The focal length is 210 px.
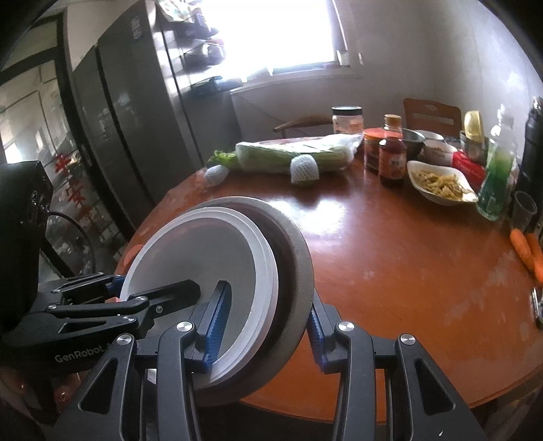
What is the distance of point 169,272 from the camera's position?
13.9 centimetres

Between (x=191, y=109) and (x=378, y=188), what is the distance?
3.221 feet

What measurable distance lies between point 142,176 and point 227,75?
858mm

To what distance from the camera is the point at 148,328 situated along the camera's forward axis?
0.308 feet

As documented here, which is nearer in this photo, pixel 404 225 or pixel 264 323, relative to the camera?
pixel 264 323

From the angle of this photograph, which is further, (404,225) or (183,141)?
(183,141)

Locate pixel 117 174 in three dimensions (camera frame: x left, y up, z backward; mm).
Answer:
(1085, 418, -1184)

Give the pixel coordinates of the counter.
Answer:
(390,271)

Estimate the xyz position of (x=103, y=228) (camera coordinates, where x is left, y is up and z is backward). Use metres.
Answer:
(1.441, 0.031, -1.412)

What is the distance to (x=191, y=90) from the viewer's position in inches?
34.26

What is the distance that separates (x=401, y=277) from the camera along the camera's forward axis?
0.228 m

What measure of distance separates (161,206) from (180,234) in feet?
1.542

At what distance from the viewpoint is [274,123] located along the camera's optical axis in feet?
4.425

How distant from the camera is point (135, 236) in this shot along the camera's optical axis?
1.444 ft

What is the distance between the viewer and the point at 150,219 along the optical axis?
49.2 cm

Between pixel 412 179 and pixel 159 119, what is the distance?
1.072 meters

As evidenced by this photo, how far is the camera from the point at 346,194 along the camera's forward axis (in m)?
0.394

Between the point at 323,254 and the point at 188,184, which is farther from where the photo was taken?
the point at 188,184
